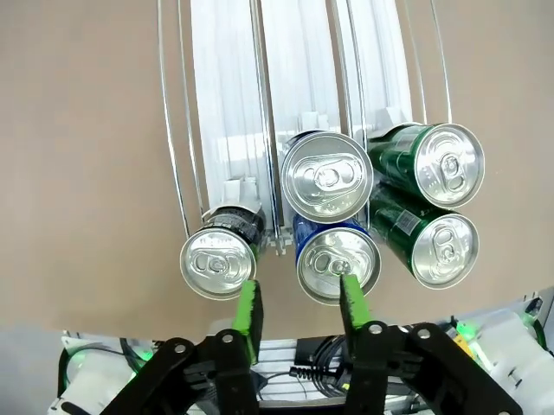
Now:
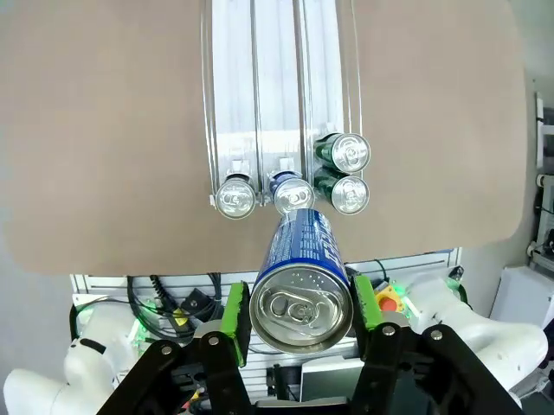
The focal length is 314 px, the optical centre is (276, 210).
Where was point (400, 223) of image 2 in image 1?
[489, 262]
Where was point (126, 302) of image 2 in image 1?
[121, 353]
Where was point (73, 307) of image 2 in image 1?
[63, 351]
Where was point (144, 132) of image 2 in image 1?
[98, 141]
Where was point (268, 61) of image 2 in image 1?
[280, 14]
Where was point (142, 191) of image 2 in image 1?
[103, 228]
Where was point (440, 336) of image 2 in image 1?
on the gripper
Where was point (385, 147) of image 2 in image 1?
hidden
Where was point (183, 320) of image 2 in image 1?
hidden
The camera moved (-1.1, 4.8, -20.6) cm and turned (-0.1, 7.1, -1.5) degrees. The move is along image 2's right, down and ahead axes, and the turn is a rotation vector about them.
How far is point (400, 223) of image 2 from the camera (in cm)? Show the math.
In image 1: (489, 262)
Lens distortion: too large to triangulate
Depth by eye ≈ 56.6 cm
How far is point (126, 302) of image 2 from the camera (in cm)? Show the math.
In image 1: (121, 353)
Lens distortion: too large to triangulate
Depth by eye ≈ 68.8 cm
